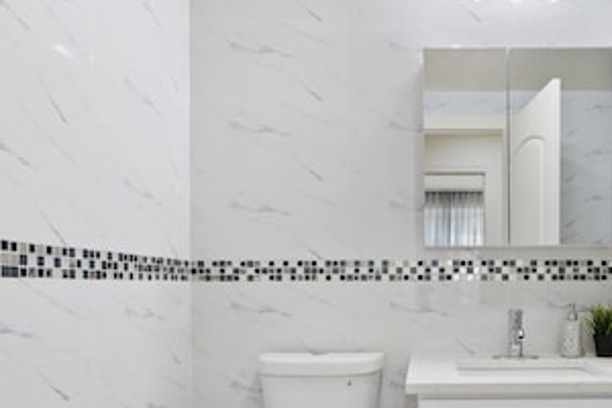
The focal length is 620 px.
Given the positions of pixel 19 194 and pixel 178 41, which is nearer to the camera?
pixel 19 194

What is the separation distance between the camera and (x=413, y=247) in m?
2.35

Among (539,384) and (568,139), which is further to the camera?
(568,139)

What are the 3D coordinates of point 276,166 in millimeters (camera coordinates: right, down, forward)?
(-95, -135, 2484)

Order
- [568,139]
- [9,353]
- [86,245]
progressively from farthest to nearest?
1. [568,139]
2. [86,245]
3. [9,353]

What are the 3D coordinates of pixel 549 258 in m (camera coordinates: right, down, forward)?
(0.93, 0.20, 2.24)

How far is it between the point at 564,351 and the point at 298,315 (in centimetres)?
101

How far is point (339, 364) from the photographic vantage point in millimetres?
2097

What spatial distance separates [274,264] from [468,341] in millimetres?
804

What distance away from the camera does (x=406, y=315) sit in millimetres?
2318

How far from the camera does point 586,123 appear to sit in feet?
7.22

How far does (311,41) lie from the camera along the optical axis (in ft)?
8.23

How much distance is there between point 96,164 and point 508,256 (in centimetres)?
142

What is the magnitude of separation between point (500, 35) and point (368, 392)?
56.7 inches

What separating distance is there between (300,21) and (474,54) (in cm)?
68

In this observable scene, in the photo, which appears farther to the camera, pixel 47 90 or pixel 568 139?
pixel 568 139

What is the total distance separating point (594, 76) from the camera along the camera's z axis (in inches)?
88.0

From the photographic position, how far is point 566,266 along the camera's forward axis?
2220mm

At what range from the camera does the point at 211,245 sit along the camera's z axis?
2.49m

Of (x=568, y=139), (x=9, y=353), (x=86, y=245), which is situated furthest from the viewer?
(x=568, y=139)

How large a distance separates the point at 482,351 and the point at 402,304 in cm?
36

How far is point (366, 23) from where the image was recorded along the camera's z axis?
2.48m

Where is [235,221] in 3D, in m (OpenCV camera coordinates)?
(-0.25, 0.08, 2.49)
